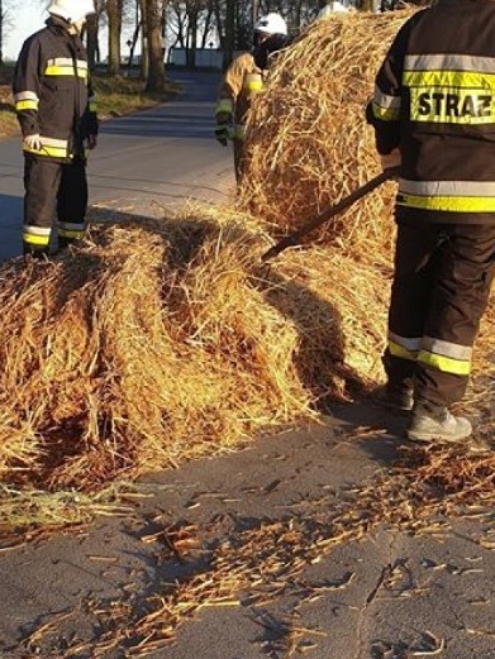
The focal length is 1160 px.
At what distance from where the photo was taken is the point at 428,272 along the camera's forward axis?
18.4 feet

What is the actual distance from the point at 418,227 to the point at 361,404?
38.4 inches

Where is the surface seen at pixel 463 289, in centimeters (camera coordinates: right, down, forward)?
(98, -18, 536)

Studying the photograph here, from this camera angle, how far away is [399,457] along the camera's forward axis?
5107 mm

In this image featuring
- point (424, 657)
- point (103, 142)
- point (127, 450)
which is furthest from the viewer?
point (103, 142)

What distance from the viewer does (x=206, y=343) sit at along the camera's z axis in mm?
5552

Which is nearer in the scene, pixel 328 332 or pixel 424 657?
pixel 424 657

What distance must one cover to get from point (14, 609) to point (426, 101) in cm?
300

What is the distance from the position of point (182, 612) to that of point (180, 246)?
3.08m

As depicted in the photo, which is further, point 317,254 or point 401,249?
point 317,254

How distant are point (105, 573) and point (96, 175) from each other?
14.2m

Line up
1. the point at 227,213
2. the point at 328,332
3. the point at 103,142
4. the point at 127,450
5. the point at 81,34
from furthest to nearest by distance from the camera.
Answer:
the point at 103,142
the point at 81,34
the point at 227,213
the point at 328,332
the point at 127,450

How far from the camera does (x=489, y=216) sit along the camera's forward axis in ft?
17.5

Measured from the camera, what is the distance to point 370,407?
585 cm

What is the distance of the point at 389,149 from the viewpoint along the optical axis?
5.79 metres

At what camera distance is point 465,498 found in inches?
180

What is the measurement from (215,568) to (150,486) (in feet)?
2.86

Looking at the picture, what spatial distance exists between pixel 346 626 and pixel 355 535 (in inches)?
27.7

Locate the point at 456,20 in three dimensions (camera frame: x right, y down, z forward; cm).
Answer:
(92, -137, 526)

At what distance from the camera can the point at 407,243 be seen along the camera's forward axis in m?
5.61

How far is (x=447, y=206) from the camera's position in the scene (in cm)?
533

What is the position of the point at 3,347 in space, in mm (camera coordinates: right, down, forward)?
(-1116, 81, 5225)

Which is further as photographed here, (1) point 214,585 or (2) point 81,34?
(2) point 81,34
